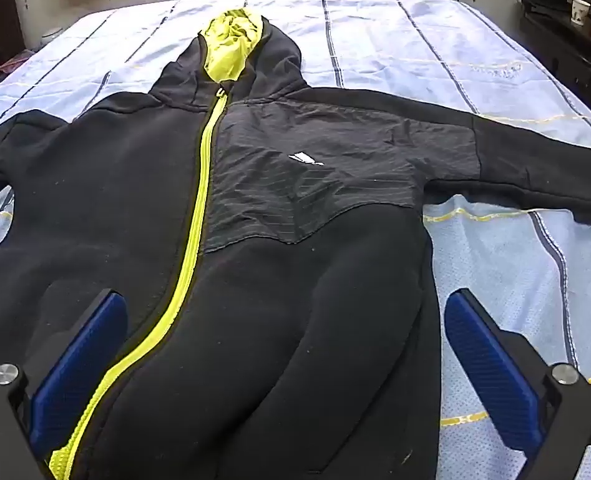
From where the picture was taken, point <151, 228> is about 27.1 cm away.
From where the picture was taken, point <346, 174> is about 26.6 cm away.
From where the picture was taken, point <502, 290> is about 22.8 cm away.
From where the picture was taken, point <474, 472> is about 15.3 cm away.
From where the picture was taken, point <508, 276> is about 23.5 cm away.
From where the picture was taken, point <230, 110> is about 36.1 cm away.
